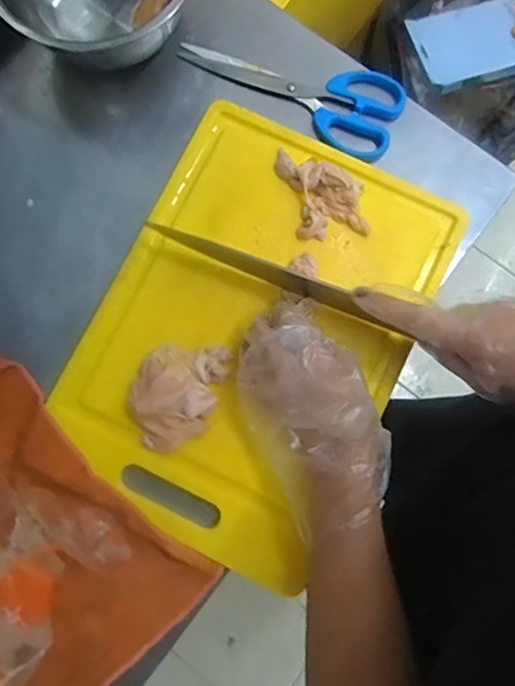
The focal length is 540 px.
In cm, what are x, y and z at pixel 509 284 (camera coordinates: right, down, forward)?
(60.6, -14.1, 128.8)

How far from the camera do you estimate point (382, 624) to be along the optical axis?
0.330m

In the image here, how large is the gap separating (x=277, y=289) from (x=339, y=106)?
18.0cm

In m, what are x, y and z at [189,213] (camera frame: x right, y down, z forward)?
(-0.057, -0.110, 0.454)

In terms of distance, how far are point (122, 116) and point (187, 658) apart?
3.672 feet

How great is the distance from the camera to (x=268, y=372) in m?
0.381

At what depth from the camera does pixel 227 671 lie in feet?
3.847

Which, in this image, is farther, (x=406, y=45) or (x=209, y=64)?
(x=406, y=45)

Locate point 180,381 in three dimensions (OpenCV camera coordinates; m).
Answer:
(-0.059, 0.029, 0.407)

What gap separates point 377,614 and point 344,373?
0.154 m

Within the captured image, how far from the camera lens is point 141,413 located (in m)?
0.411

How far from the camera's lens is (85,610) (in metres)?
0.413

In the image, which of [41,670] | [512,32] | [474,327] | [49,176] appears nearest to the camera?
[474,327]

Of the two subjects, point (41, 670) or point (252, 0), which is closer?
point (41, 670)

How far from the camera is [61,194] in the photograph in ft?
1.554

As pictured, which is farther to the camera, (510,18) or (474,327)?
(510,18)

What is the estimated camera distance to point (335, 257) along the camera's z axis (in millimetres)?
447

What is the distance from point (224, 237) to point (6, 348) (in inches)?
7.96

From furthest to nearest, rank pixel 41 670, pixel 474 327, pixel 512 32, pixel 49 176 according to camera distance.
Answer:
1. pixel 512 32
2. pixel 49 176
3. pixel 41 670
4. pixel 474 327

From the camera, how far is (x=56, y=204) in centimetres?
47.3

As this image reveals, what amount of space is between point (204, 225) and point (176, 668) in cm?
108.3

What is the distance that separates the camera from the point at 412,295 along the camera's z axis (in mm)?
375

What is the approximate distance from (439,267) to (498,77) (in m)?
0.467
